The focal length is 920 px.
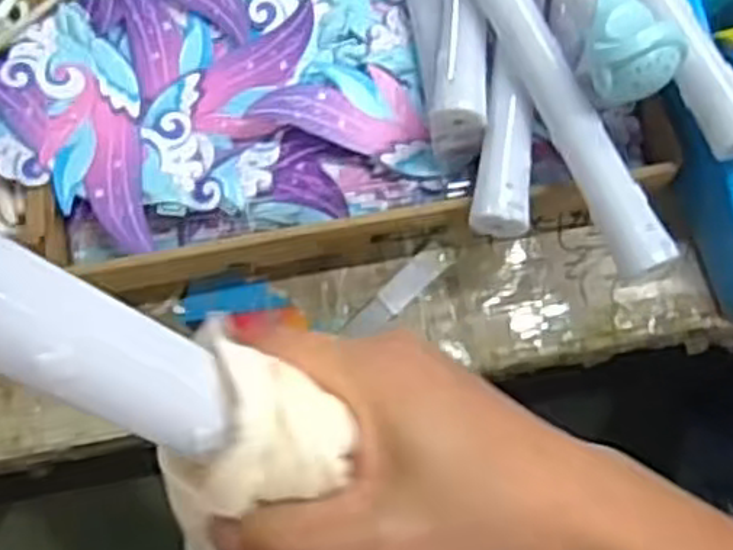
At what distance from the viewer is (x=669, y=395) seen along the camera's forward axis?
114.2 cm

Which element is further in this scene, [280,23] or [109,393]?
[280,23]

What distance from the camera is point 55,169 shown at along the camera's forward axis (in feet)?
1.867

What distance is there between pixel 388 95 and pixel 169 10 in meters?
0.155

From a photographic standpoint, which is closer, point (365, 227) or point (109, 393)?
point (109, 393)

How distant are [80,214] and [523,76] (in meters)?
0.282

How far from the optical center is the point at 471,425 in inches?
11.17

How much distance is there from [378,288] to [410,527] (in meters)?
0.332

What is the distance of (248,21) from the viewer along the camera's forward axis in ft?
1.949

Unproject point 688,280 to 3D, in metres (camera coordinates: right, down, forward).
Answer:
(0.208, 0.003, 0.587)

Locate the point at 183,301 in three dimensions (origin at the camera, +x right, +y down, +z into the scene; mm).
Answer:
(-116, 14, 609)

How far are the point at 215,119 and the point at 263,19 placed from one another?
74 mm

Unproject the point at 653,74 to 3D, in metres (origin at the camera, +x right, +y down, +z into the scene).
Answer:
(0.155, -0.108, 0.477)

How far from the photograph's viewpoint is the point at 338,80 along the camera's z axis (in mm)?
589

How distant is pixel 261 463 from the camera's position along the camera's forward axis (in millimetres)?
271

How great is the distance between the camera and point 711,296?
0.581 m

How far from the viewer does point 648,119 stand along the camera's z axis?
1.925 feet

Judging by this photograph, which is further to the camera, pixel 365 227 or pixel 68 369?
pixel 365 227

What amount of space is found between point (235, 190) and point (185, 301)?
7.9 centimetres

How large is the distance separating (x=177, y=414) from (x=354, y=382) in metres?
0.052

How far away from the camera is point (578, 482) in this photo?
29.8 centimetres
